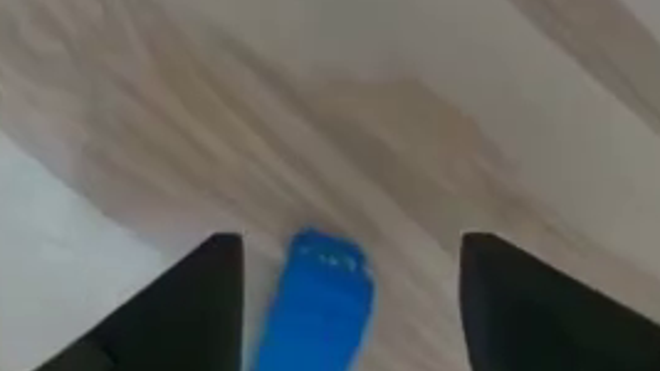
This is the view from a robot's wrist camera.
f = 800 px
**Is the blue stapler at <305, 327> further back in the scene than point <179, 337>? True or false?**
True.

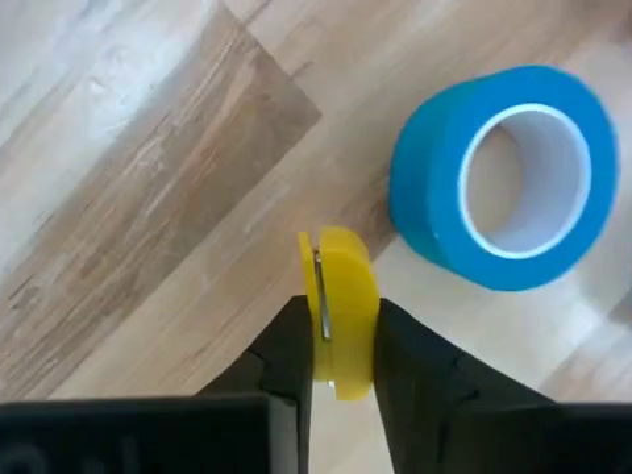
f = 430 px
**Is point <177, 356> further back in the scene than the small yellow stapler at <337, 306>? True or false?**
True.

